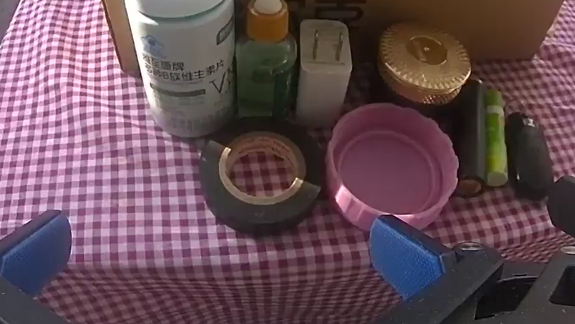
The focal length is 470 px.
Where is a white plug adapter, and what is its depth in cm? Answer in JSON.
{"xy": [323, 73], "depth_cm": 22.6}
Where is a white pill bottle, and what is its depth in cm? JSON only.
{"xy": [182, 39], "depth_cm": 20.0}
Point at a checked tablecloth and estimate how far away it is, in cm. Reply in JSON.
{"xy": [95, 133], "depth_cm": 25.7}
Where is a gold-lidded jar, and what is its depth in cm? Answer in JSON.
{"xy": [425, 64], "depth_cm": 22.8}
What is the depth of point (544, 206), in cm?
21.4
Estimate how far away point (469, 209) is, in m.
0.22
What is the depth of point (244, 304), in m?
0.23
